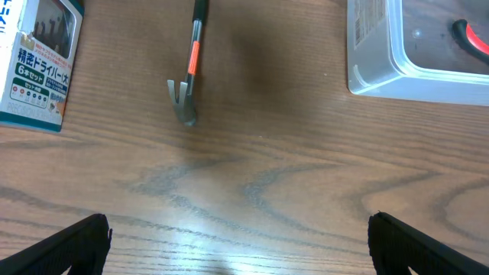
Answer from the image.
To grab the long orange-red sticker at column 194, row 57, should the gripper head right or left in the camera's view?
left
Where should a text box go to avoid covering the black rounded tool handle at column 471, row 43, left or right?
left
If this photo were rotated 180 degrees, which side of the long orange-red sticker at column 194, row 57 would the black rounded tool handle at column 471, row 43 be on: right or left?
left
